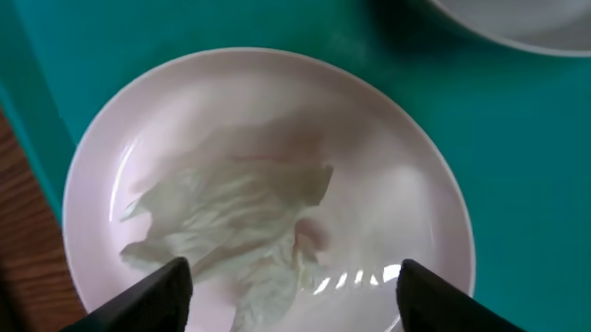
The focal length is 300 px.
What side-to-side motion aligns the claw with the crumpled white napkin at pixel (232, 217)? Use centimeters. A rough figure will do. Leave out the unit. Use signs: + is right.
-3
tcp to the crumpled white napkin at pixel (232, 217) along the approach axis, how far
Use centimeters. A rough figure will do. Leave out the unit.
5
